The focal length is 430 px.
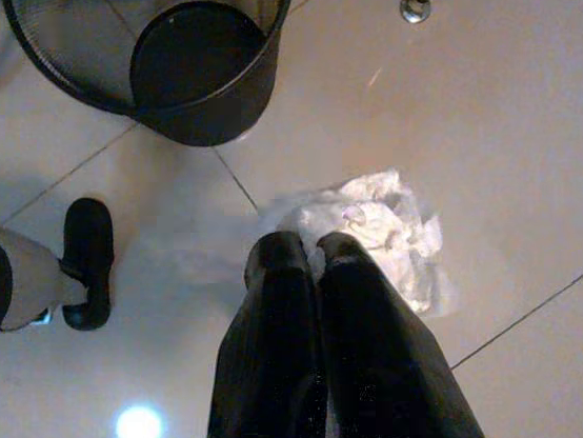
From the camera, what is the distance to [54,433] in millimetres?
605

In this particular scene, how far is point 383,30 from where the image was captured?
648 millimetres

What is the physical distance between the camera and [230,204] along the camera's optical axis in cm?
63.2

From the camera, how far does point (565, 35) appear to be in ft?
2.18

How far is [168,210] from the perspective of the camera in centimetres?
62.8

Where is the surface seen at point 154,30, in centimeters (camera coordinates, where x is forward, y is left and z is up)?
(63.1, 20.7, 28.5)

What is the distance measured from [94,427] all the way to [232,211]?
384mm

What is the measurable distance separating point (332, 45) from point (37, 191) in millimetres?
496

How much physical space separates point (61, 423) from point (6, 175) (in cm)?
38.2

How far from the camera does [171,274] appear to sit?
624 millimetres

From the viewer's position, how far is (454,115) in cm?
65.0

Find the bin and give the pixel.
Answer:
[206,111]

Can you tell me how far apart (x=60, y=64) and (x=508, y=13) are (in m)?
0.63

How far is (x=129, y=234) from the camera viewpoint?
624 mm

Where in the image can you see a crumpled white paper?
[393,234]

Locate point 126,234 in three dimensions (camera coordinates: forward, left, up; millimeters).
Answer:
(624, 248, -23)
